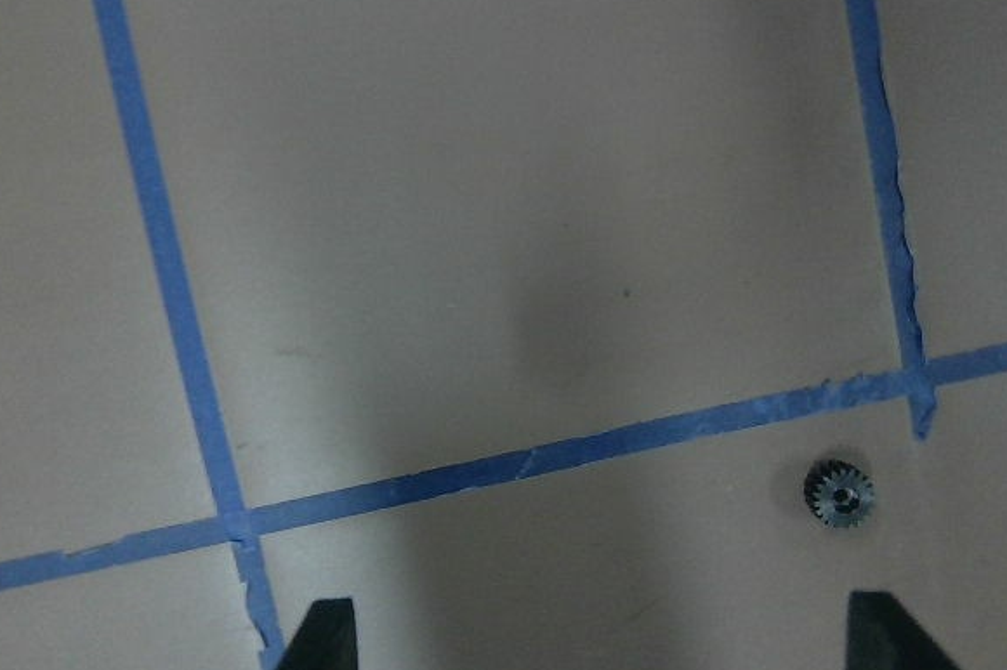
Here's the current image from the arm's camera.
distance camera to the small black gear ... 11.1 inches.
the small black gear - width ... 1.0 inches.
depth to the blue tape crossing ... 11.0 inches.
